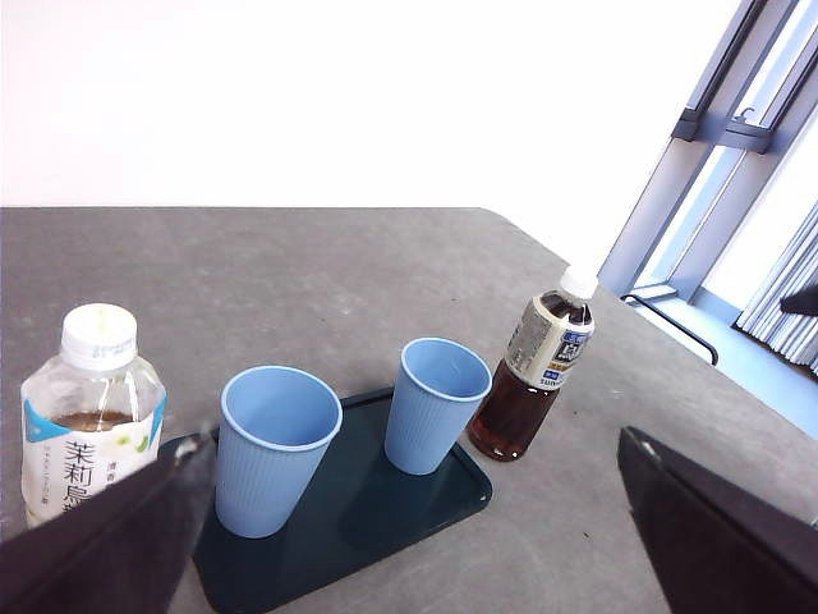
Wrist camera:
(1) How should I move, left or right, to get my gripper in line with the tray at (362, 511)?
Solution: Left.
(2) Left or right: where is the bottle at (555, 326) relative to the jaws?
Solution: Right.
(3) distance camera the tray
Solution: 49.2 cm.
